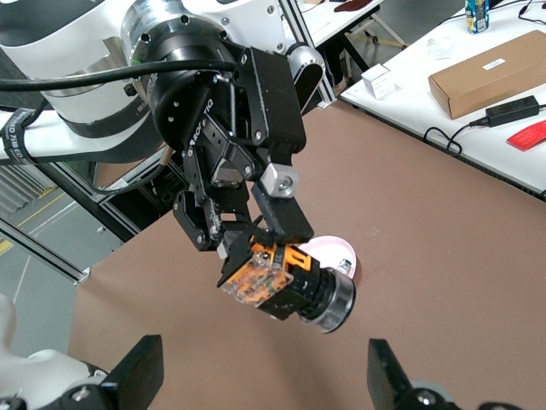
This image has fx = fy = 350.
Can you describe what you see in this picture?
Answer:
A black and white robot arm with an orange and black end piece reaches over a brown table near a pale pink round item, with dark gripper fingers at the bottom edge and a white table behind holding a cardboard box, a can, cables and a red item.
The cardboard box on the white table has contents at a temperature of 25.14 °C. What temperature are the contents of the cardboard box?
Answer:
The contents of the cardboard box are at 25.14 °C.
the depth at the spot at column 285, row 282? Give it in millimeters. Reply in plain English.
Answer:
Somewhere near 235 mm.
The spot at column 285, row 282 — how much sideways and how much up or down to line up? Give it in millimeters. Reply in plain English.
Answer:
It needs 7 mm to the right and 8 mm up.
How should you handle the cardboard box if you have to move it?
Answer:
Grip it gently by opposite sides so the cardboard isn't crushed, and keep clear of the cables beside it.
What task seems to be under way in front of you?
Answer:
Another robot arm seems to be holding or moving a pale pink round item above a brown work surface.
